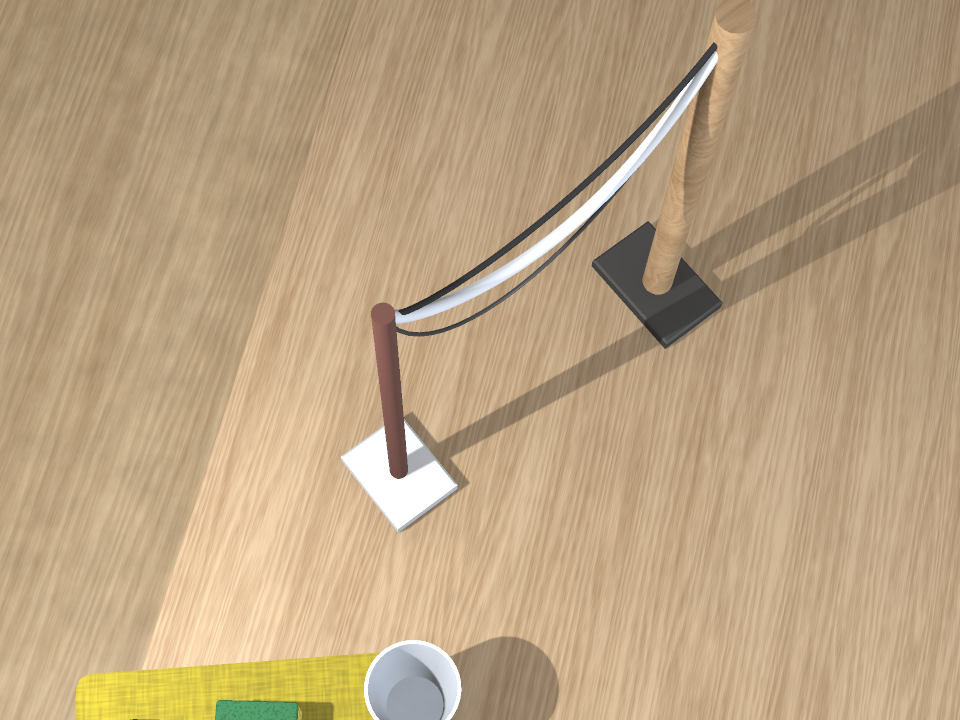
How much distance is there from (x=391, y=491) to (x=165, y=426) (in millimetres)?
948

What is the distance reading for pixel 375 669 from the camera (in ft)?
4.03

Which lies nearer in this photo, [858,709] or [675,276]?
[858,709]

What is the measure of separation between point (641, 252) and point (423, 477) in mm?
292

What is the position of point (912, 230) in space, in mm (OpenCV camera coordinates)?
(404, -121, 1463)

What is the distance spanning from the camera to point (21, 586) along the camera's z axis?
213.0 centimetres

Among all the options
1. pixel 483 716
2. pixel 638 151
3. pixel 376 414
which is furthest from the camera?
pixel 376 414

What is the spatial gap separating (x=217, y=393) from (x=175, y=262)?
21.9 cm

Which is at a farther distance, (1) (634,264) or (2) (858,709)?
(1) (634,264)

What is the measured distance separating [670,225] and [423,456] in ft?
0.95

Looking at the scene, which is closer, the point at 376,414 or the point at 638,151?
the point at 638,151

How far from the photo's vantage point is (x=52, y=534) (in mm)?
2158

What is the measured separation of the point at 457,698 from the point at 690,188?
43.7 cm

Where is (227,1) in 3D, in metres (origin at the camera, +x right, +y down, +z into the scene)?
(-0.400, -0.568, 2.481)

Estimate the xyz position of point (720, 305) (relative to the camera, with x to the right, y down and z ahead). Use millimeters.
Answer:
(218, -49, 1421)

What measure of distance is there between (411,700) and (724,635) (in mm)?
268

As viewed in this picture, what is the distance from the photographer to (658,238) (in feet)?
4.35

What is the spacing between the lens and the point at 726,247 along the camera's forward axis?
1.45 metres

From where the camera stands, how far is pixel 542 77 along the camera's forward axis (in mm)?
1517

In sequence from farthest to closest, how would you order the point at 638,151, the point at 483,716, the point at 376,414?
1. the point at 376,414
2. the point at 483,716
3. the point at 638,151

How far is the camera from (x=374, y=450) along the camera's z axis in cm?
135.9

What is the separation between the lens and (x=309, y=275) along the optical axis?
4.710ft

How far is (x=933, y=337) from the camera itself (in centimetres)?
142.3
